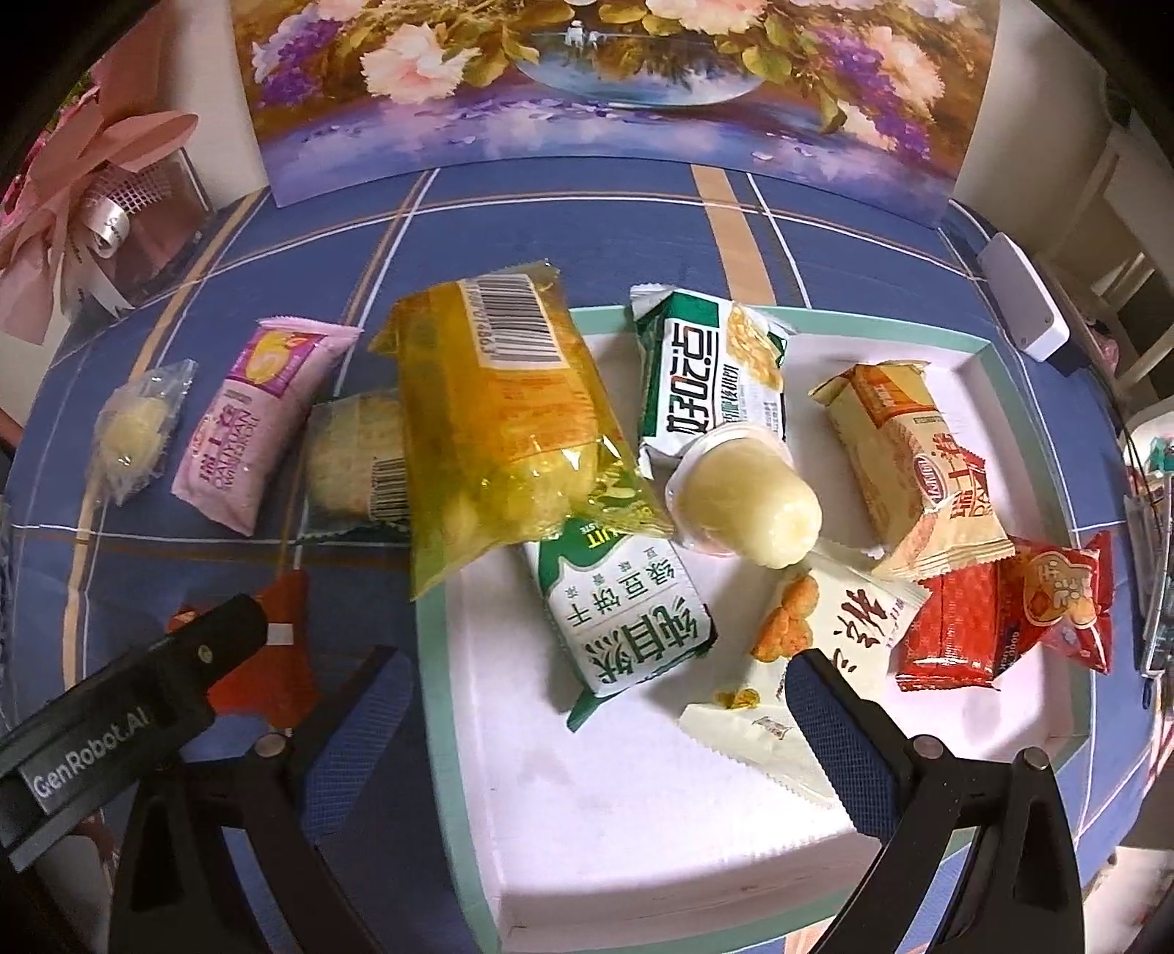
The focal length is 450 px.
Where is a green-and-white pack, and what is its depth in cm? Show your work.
Pixel: (625, 607)
Edges: (557, 633), (682, 563)
Apparent span = √((682 − 557)² + (633 − 563)²) = 143 px
True span ≈ 4.2 cm
Distance = focal length × true span / apparent span = 450 × 4.2 / 143 = 13.2 cm
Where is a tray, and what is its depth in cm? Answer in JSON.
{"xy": [617, 836], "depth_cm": 12.6}
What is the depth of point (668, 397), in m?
0.142
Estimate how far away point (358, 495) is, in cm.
14.3
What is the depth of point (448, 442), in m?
0.102
